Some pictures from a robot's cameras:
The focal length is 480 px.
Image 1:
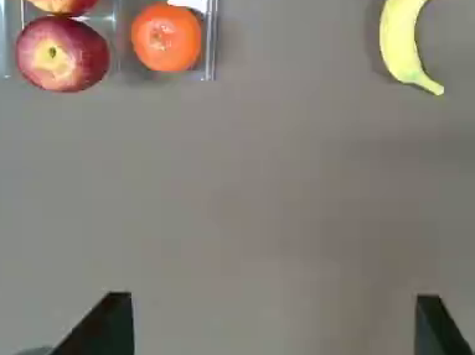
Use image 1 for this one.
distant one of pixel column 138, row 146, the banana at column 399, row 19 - pixel column 138, row 146
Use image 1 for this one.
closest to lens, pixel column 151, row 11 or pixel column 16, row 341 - pixel column 151, row 11
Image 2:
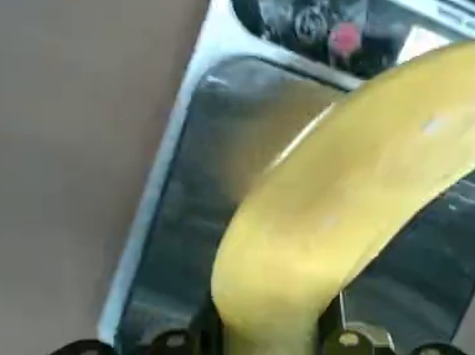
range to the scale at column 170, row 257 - 0.217 meters
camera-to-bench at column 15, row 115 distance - 0.208 meters
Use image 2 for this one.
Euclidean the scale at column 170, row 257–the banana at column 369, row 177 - 0.124 meters
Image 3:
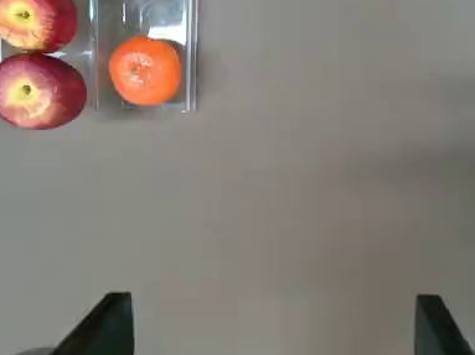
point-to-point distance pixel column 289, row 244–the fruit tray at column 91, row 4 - 0.370 meters
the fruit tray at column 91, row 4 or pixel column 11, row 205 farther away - pixel column 11, row 205
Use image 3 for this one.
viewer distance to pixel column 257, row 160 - 0.605 meters
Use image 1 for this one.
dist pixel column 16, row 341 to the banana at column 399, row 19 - 0.680 meters
